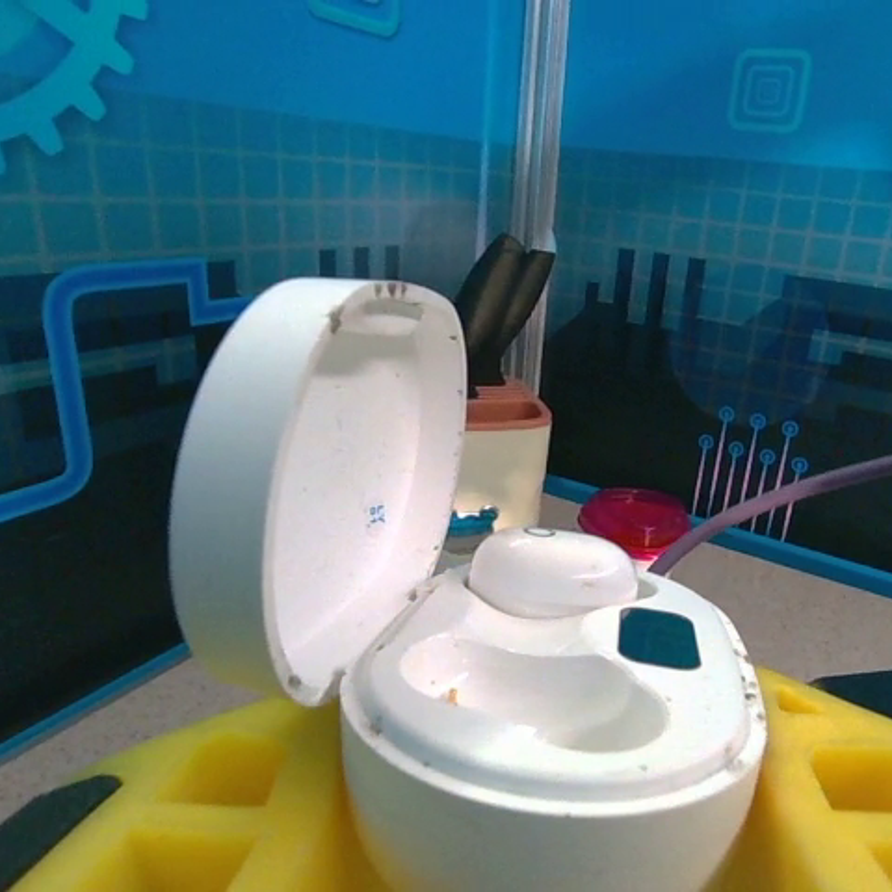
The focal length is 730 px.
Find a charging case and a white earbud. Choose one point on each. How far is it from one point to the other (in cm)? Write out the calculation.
Charging case: pixel (552, 714), depth ≈ 6.6 cm
White earbud: pixel (536, 575), depth ≈ 8.4 cm
Offset across the image ≈ 1.0 cm
Depth offset = 8.4 − 6.6 = 1.8 cm
Distance = √(offset across the image² + depth offset²) = √(1.0² + 1.8²) = 2.1 cm
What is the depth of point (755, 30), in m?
0.722
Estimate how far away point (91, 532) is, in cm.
50.8
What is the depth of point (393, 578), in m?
0.094
